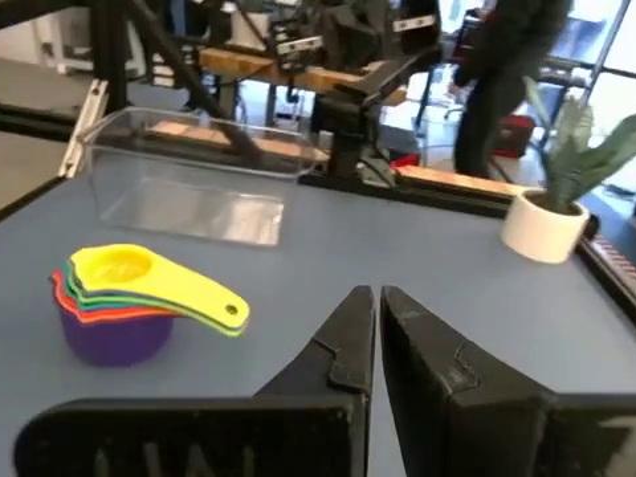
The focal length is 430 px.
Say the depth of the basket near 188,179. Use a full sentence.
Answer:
Relative to the camera, the basket near 188,179 sits at a depth of 63.1 cm.
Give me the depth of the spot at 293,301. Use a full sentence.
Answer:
The estimated depth of the spot at 293,301 from the camera is 43.1 cm.
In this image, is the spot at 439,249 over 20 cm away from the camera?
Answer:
yes
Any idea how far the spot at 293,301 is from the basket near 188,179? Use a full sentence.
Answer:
The spot at 293,301 and the basket near 188,179 are 29.5 cm apart.
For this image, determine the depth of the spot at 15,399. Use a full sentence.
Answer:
From the lens, the spot at 15,399 is about 29.9 cm away.
